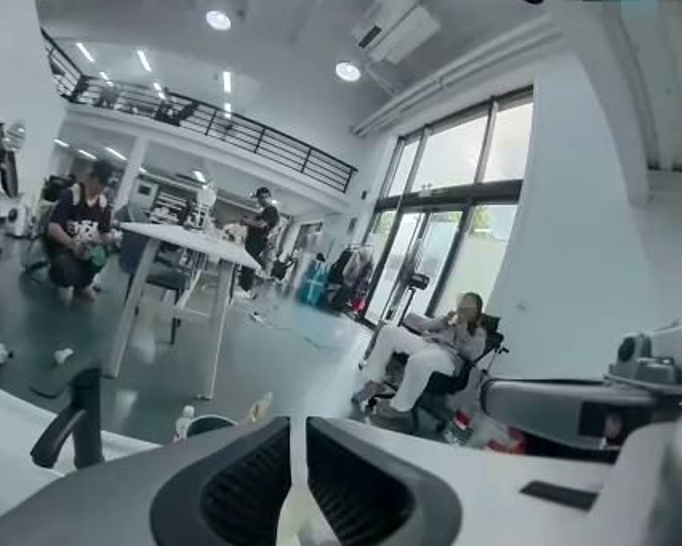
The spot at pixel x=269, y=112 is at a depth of 16.8 feet.
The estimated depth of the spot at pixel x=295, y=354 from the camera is 6.6 feet.
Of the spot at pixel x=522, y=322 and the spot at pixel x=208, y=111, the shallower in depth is the spot at pixel x=522, y=322.
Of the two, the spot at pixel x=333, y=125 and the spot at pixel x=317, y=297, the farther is the spot at pixel x=333, y=125.
